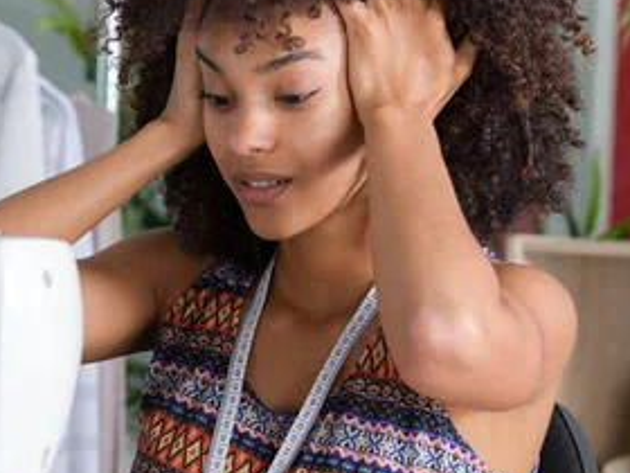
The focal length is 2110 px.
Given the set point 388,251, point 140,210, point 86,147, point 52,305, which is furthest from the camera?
point 140,210

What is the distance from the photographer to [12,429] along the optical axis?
1.44 meters

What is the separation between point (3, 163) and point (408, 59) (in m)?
1.19

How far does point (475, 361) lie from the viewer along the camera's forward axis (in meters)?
1.74

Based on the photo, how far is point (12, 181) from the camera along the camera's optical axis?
296 cm

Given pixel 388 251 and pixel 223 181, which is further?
pixel 223 181

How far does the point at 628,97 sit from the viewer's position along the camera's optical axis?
4389 millimetres

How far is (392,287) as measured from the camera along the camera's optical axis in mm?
1770

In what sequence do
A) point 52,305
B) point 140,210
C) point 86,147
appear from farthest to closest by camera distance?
point 140,210
point 86,147
point 52,305

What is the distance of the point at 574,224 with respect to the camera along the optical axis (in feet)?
13.5

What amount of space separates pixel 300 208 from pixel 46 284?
17.7 inches

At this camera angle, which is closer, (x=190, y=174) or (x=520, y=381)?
(x=520, y=381)

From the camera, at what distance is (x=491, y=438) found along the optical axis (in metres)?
1.88

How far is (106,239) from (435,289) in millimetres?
1531

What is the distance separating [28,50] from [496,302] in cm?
138

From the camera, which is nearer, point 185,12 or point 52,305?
point 52,305

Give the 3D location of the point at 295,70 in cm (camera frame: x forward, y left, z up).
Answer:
(183, 2, 14)

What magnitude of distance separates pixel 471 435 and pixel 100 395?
1.43 metres

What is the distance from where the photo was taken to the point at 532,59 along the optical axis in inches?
76.3

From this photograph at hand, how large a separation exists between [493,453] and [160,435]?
320 mm

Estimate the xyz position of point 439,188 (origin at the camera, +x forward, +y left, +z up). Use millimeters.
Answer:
(1804, -106, 41)

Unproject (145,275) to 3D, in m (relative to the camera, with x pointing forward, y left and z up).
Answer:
(2.13, 0.17, -0.04)

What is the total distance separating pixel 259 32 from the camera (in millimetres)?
1825
